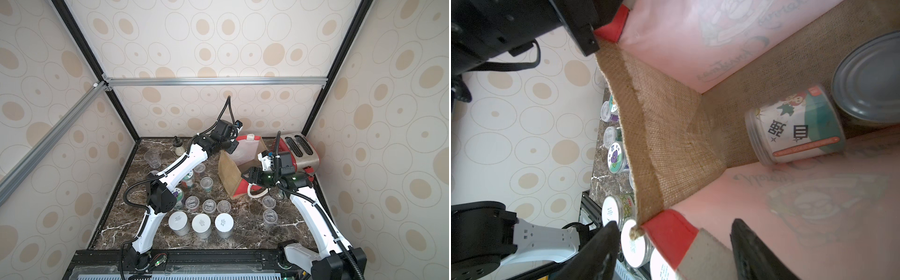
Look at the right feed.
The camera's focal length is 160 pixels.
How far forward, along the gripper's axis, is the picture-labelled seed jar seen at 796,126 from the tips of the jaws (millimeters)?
The picture-labelled seed jar seen at 796,126: 107 millimeters.
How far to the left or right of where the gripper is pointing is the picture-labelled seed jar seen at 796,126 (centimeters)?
13.9 centimeters to the right, roughly.
